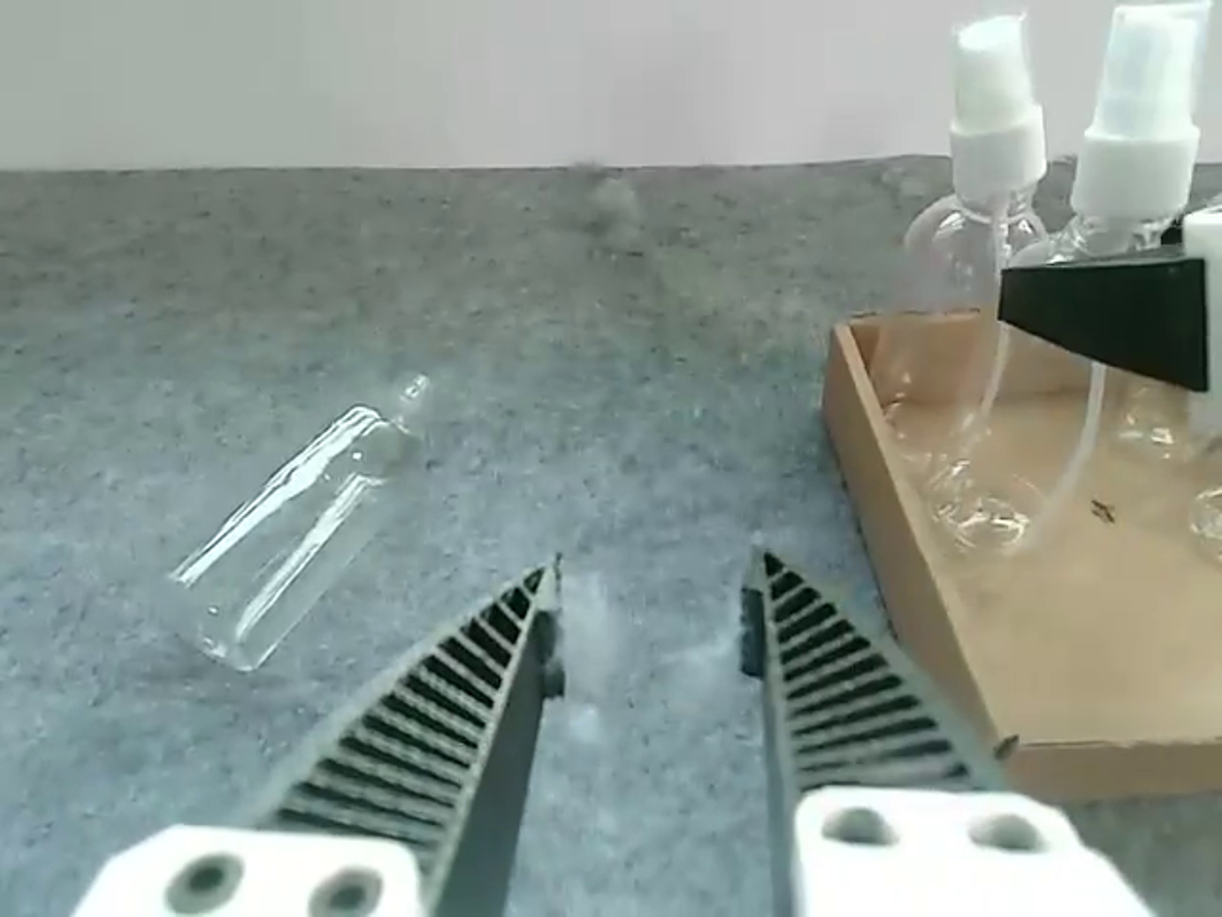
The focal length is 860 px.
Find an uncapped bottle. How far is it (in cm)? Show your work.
Position in the image: (296, 539)
Endpoints: (194, 641), (424, 410)
Apparent span = sqrt((424 - 194)^2 + (641 - 410)^2) = 326 px
Physical span: about 11.2 cm
Distance = focal length * physical span / apparent span = 860 * 11.2 / 326 = 29.5 cm
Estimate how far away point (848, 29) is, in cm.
39.3
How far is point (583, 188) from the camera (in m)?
0.432
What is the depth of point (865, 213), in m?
0.409
